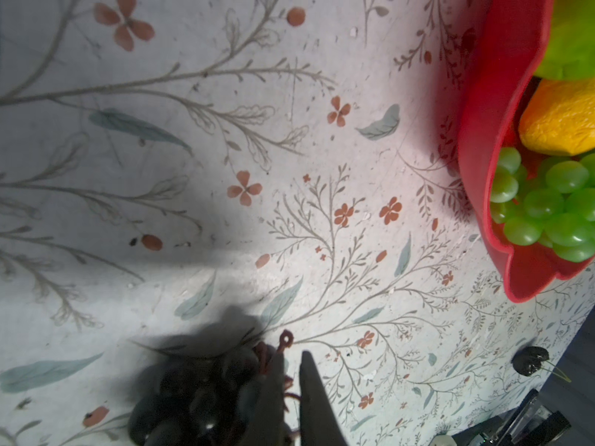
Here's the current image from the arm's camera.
- Tell me how far into the scene the spot at pixel x=365, y=100 sits, measured from the camera.
- 12.1 centimetres
- Range to the spot at pixel x=396, y=253?
- 17.2 centimetres
- Depth-wise, the spot at pixel x=424, y=131 or the spot at pixel x=293, y=177: which comes first?
- the spot at pixel x=293, y=177
- Tell which is farther away: the spot at pixel x=324, y=370 or the spot at pixel x=176, y=136.
- the spot at pixel x=324, y=370
- If I'm looking through this camera, how far away is the spot at pixel x=315, y=312?
- 15.6 centimetres
